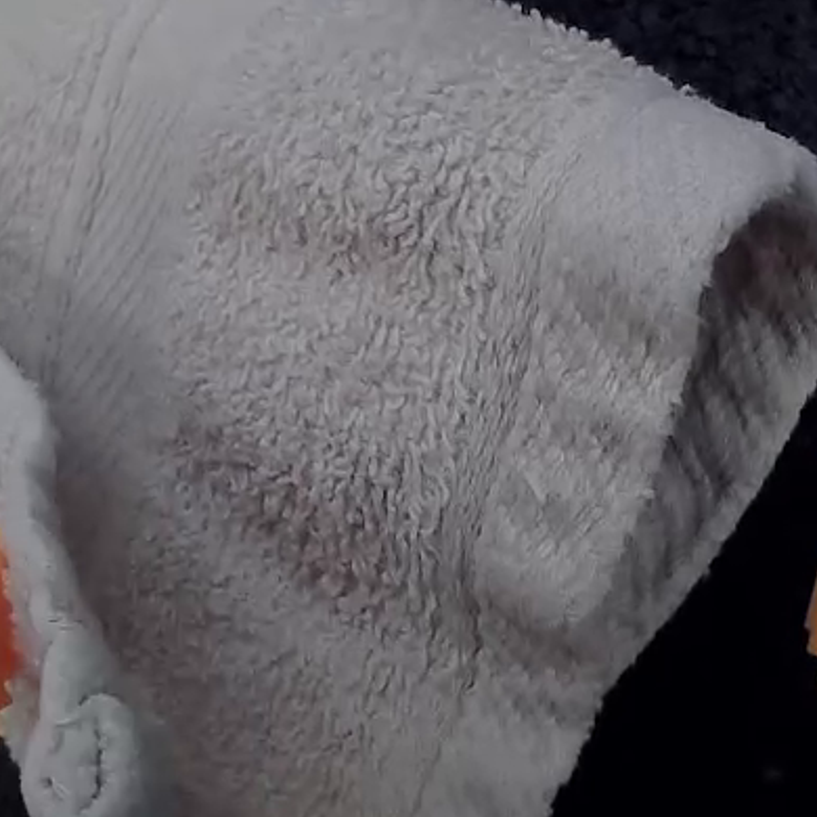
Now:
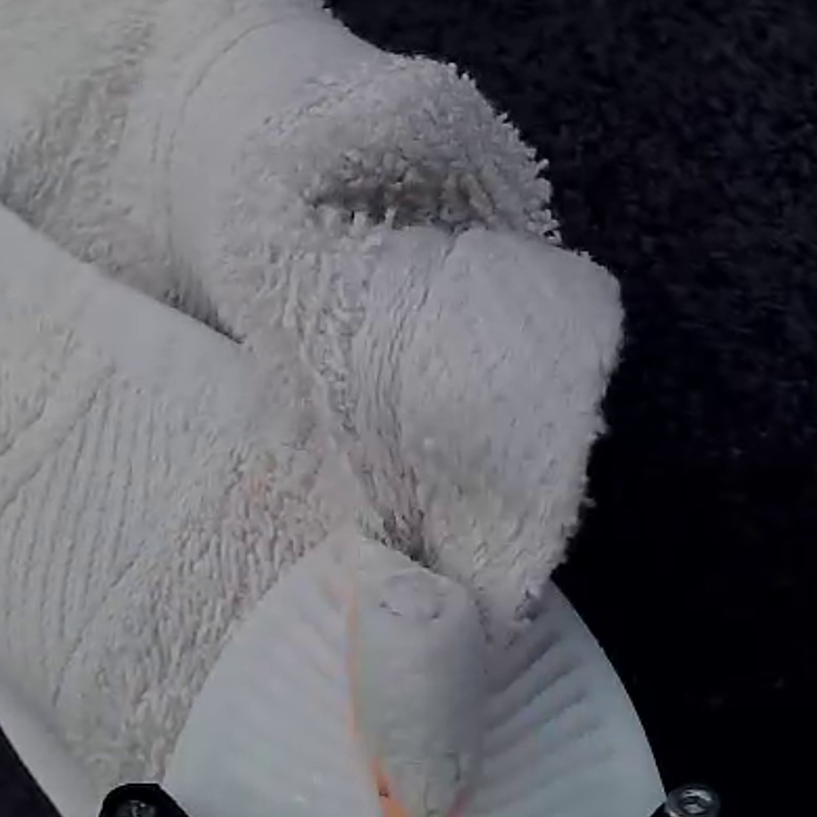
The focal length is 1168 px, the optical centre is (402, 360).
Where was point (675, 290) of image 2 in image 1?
moved
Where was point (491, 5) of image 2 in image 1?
out of view
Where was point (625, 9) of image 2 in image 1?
out of view
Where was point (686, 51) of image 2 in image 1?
out of view
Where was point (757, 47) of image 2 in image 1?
out of view
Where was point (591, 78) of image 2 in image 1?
out of view
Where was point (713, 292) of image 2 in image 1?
moved
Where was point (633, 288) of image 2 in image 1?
moved
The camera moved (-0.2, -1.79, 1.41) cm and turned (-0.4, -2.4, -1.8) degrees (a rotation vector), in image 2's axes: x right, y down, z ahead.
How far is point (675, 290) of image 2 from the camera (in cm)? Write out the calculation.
Same point in image 1: it moved, so can't triangulate
Depth ≈ 12.8 cm
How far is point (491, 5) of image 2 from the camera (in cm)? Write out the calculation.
Same point in image 1: out of view, so can't triangulate
Depth ≈ 14.5 cm
